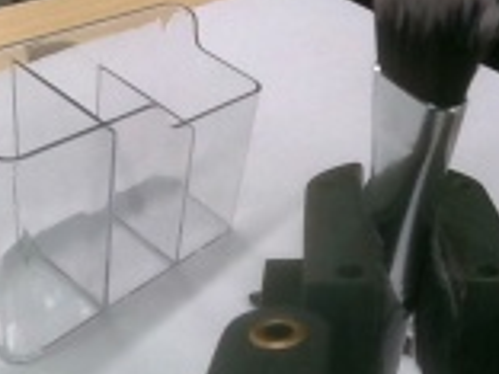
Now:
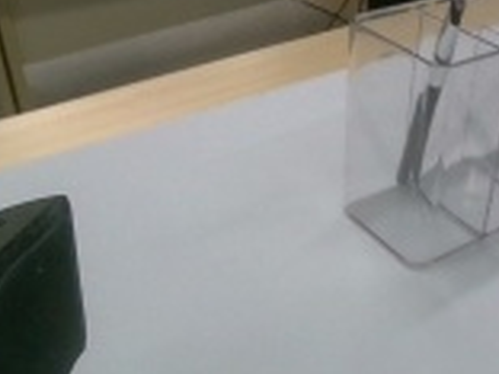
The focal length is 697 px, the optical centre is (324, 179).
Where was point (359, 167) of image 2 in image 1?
out of view
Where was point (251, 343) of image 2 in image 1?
out of view
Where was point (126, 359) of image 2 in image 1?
out of view
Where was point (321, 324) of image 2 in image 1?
out of view
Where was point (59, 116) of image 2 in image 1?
out of view
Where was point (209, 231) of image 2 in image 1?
out of view
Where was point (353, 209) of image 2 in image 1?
out of view
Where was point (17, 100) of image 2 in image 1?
out of view
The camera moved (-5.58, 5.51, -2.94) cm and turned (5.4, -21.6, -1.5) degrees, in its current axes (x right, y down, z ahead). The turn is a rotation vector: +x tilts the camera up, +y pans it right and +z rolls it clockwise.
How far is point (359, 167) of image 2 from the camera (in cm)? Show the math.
Same point in image 1: out of view, so can't triangulate
Estimated depth ≈ 32.3 cm
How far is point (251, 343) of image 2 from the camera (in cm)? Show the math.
Same point in image 1: out of view, so can't triangulate
Estimated depth ≈ 27.6 cm
